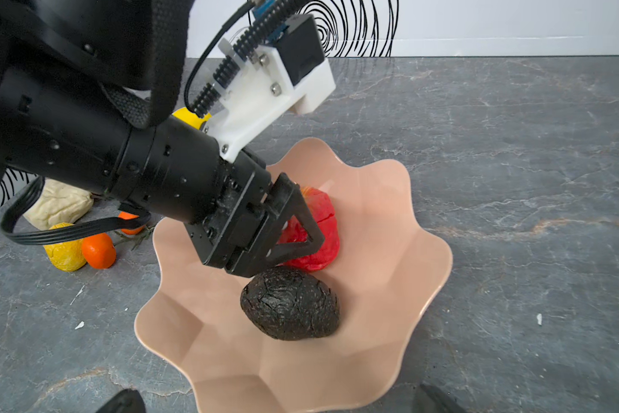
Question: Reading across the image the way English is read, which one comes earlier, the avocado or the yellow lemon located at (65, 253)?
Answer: the yellow lemon

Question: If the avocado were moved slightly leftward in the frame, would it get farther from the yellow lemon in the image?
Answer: no

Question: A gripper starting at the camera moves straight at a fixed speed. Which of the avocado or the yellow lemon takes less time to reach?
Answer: the avocado

